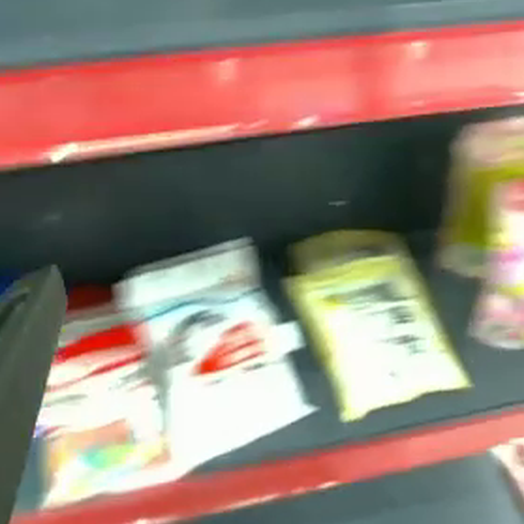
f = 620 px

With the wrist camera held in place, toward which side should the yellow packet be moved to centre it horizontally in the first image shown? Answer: left
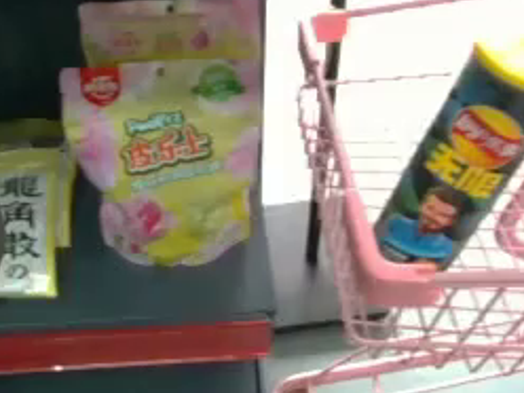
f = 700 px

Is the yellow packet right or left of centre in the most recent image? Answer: left
